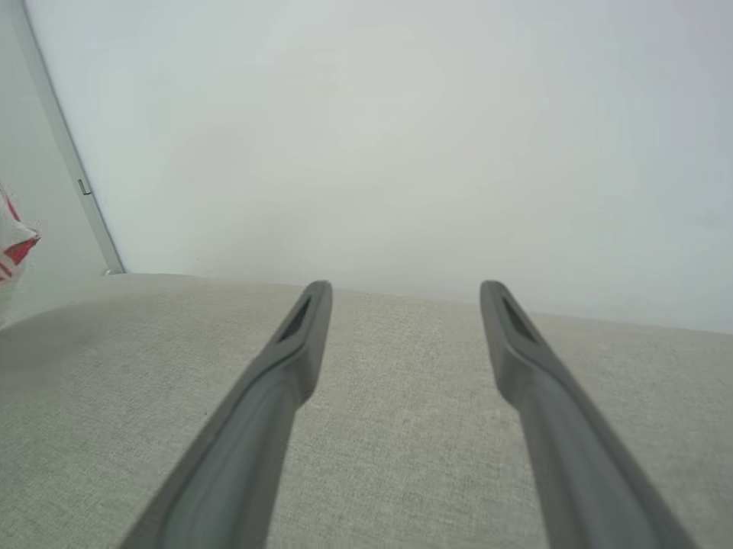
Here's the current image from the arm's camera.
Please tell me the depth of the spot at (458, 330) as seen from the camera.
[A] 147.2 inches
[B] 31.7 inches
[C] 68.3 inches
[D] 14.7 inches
D
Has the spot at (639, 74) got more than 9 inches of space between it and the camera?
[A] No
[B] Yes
B
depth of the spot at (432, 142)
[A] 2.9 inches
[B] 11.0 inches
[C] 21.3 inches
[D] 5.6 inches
C
